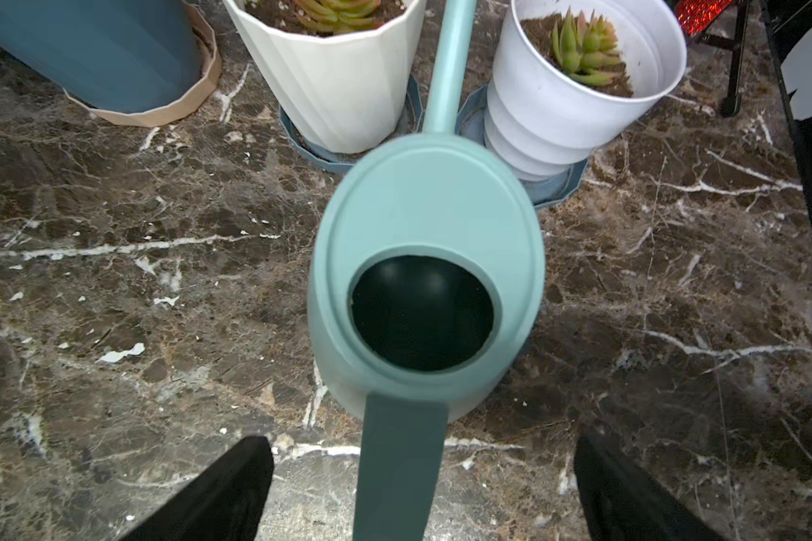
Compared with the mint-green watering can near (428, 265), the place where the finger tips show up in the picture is lower.
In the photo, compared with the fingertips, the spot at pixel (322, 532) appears lower.
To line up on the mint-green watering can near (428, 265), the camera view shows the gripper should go up.
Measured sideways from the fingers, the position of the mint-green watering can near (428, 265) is 0.1 inches to the right.
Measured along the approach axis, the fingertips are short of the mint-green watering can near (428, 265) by 1.6 inches.
